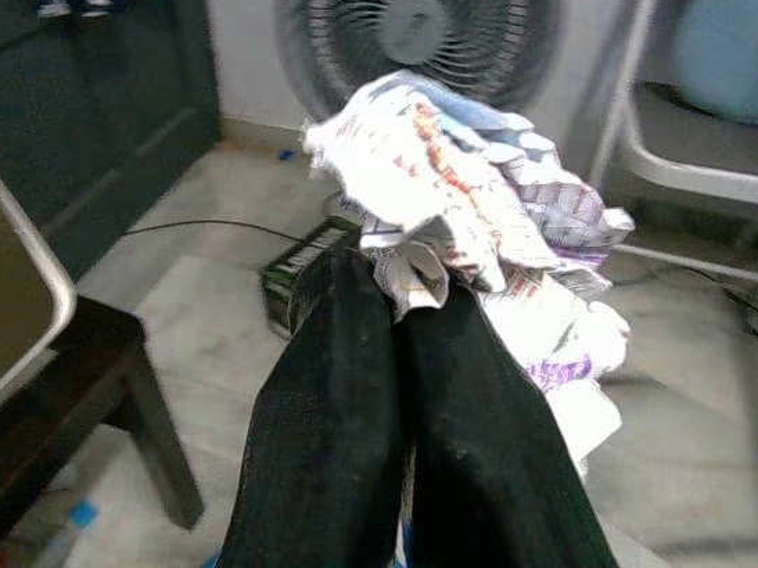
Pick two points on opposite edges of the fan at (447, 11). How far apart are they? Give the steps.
Actual span ≈ 24.8 cm
Edge pixels: (277, 11), (559, 11)
Span in the image = 559 − 277 = 282 px
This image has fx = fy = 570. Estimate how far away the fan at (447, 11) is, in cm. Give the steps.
Depth = focal length × actual span ÷ span in the image = 570 × 24.8 ÷ 282 = 50.1 cm
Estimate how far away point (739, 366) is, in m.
0.995
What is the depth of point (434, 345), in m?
0.066
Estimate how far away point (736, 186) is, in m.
0.811
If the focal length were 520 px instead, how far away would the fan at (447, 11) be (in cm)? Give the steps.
Depth = focal length × actual span ÷ span in the image = 520 × 24.8 ÷ 282 = 45.7 cm
